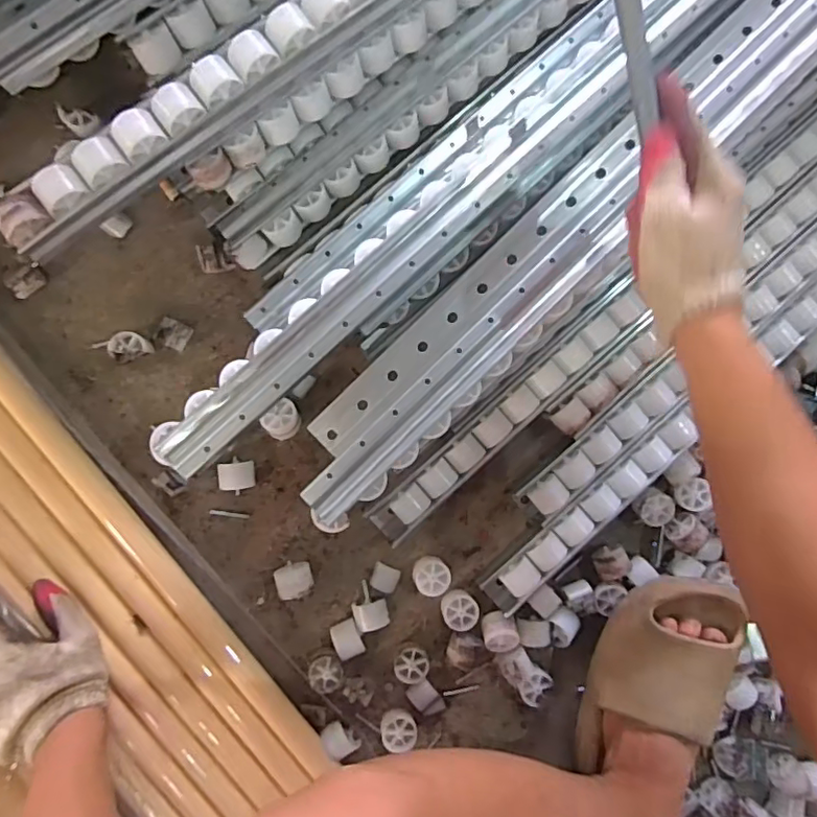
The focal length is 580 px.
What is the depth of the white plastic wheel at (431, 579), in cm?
57.9
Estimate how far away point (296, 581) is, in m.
0.56
